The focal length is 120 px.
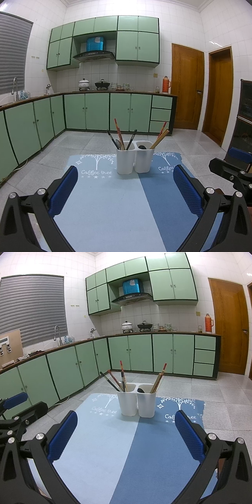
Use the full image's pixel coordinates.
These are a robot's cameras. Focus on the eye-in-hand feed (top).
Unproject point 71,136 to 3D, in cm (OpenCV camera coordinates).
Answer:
(-99.3, 19.2, 200.7)

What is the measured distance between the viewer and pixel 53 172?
3.538ft

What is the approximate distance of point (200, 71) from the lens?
7.387 ft

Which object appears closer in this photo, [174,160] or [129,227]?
[129,227]

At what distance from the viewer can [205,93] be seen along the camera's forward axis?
234.0 cm

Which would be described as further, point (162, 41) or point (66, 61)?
point (162, 41)

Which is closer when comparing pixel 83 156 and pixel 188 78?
pixel 83 156

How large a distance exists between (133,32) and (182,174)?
2.402 m

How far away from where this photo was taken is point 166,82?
2036mm

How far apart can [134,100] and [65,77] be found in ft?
5.952

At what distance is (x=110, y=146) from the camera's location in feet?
5.756

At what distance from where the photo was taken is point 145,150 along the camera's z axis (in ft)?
1.426

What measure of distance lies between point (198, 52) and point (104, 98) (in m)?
2.548

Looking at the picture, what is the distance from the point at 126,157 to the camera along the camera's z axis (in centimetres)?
43.5

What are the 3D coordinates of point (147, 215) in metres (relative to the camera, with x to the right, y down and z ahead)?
(0.065, 0.268, 0.277)

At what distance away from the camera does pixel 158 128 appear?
2165mm

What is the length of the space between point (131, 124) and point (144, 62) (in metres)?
1.194
